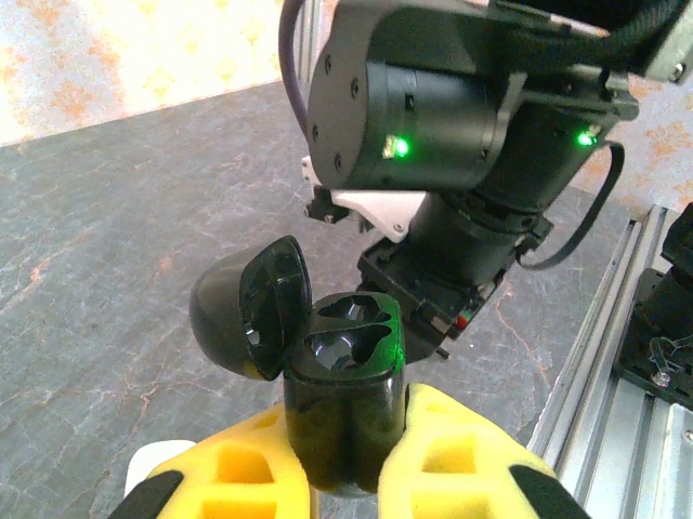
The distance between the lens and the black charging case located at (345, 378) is 65 mm.
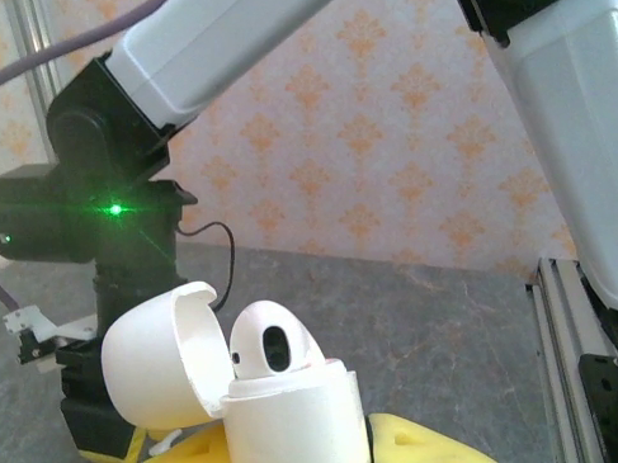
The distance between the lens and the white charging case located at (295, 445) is 63 mm.
